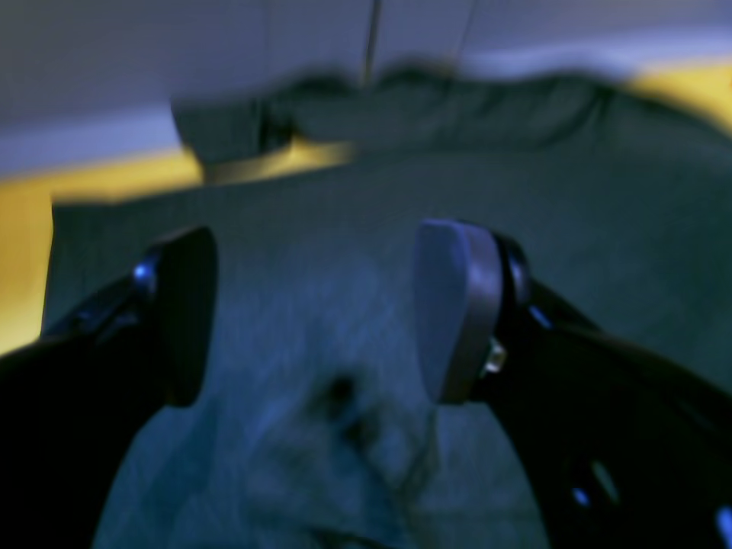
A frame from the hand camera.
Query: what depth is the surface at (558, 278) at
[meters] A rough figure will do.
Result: ~0.36 m
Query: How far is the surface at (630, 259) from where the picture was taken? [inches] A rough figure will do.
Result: ~15 in
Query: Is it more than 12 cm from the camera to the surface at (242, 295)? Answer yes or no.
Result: Yes
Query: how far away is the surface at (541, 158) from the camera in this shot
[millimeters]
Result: ~451 mm
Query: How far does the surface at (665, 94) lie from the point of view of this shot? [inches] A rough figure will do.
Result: ~21 in
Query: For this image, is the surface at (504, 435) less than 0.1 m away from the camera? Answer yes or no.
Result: No
